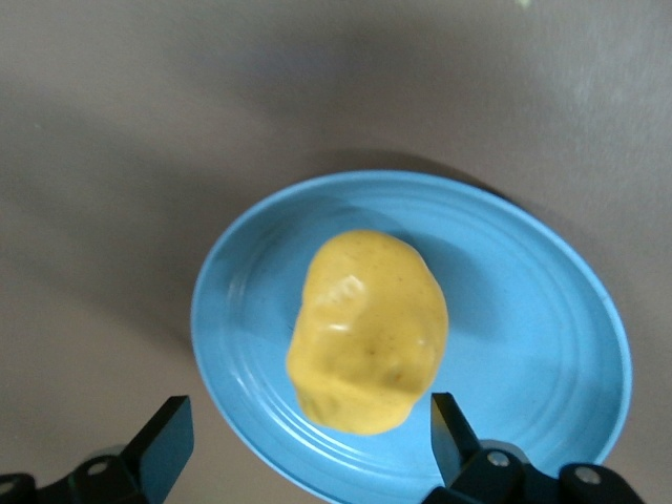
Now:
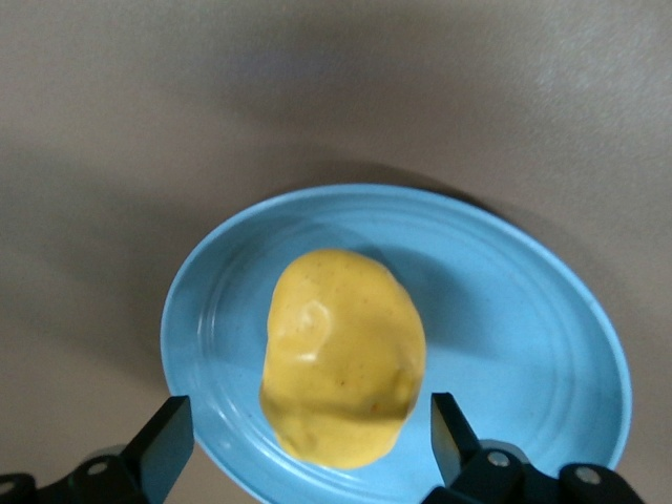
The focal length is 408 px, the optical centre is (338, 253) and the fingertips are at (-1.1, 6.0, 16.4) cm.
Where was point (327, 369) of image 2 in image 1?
[360, 338]
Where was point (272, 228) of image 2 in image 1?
[309, 207]
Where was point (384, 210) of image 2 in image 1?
[419, 198]
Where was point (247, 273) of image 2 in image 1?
[279, 248]
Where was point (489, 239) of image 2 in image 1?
[515, 234]
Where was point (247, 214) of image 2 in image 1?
[290, 192]
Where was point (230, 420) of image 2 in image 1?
[247, 387]
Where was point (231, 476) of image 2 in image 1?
[244, 440]
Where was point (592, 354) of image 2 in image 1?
[597, 349]
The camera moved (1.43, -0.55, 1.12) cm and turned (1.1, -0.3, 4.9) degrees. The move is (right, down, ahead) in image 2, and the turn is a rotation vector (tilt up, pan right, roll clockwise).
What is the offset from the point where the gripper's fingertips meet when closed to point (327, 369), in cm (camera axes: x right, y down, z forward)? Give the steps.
Match in image 1: (360, 338)
Lens distortion: small
Without the rotation = (360, 338) rotated by (-1.1, 0.3, -4.9) degrees = (370, 344)
Parallax in x = 370 - 327 = 43 px
Pixels from centre = 370 - 338 = 32 px
Depth = (focal length * move right - pixels from centre * move ahead) / parallax = (408 * 1.43 - 32 * 1.12) / 43 = (583.44 - 35.84) / 43 = 547.6 / 43 = 12.7 cm
Right of the camera = (x - centre x) * depth / focal length = (327 - 338) * 12.7 / 408 = -0.3 cm
Down from the camera = (y - centre y) * depth / focal length = (369 - 253) * 12.7 / 408 = 3.6 cm
From the fingertips = (right, down, depth) - fingertips = (-0.3, 3.6, 12.7) - (-1.1, 6.0, 16.4) = (0.8, -2.4, -3.7) cm
Between the fingers? no
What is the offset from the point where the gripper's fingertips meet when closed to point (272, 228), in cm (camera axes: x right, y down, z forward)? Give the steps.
Match in image 1: (309, 207)
Lens distortion: small
Without the rotation = (309, 207) rotated by (-1.1, 0.3, -4.9) degrees = (308, 217)
Parallax in x = 308 - 272 = 36 px
Pixels from centre = 308 - 338 = -30 px
Depth = (focal length * move right - pixels from centre * move ahead) / parallax = (408 * 1.43 - (-30) * 1.12) / 36 = (583.44 - (-33.6)) / 36 = 617.04 / 36 = 17.1 cm
Right of the camera = (x - centre x) * depth / focal length = (272 - 338) * 17.1 / 408 = -2.8 cm
Down from the camera = (y - centre y) * depth / focal length = (228 - 253) * 17.1 / 408 = -1.0 cm
From the fingertips = (right, down, depth) - fingertips = (-2.8, -1.0, 17.1) - (-1.1, 6.0, 16.4) = (-1.7, -7.0, 0.7) cm
Between the fingers? no
